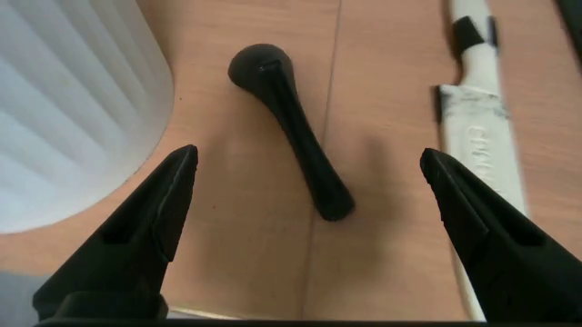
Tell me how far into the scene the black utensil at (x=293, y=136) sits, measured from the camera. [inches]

8.2 in.

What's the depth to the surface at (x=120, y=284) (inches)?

2.6 in.

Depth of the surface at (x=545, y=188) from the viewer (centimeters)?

22.1 cm.

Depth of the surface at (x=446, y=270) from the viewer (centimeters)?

18.7 cm.

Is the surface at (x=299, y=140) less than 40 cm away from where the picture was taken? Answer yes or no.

Yes.

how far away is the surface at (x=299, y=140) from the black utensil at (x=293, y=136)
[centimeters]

0.5 cm.

